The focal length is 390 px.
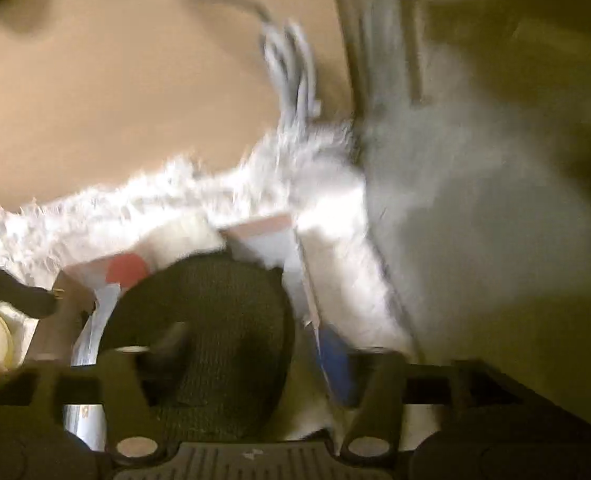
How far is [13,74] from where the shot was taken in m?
0.26

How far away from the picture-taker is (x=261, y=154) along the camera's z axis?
29.8 centimetres

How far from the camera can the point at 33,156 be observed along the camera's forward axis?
12.08 inches

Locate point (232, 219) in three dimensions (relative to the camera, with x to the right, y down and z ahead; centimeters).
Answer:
(-4.6, -1.5, 28.2)

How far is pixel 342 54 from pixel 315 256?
0.533 ft

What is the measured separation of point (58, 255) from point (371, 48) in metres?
0.31

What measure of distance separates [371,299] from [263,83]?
193 millimetres

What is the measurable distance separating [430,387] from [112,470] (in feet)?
0.22

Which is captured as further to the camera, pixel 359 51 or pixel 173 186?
pixel 173 186

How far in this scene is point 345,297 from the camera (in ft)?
0.87

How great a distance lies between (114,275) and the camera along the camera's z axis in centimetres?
25.0

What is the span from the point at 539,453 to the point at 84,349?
0.945 feet

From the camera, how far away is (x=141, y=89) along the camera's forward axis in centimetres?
29.7

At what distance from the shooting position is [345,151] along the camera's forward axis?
0.30m

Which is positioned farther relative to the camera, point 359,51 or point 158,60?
point 158,60

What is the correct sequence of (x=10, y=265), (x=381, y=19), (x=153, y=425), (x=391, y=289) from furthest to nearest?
(x=10, y=265), (x=391, y=289), (x=381, y=19), (x=153, y=425)

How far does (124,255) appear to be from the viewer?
25.4 centimetres

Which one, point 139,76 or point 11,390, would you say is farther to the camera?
point 139,76

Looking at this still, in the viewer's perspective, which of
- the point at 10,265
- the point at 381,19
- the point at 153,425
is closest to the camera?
the point at 153,425

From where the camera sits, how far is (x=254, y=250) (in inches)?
11.24

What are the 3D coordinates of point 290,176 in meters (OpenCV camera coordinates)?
(-0.004, -0.049, 0.305)

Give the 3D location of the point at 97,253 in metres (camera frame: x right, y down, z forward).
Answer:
(-0.177, 0.012, 0.320)

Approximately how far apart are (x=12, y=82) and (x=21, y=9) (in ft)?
0.23
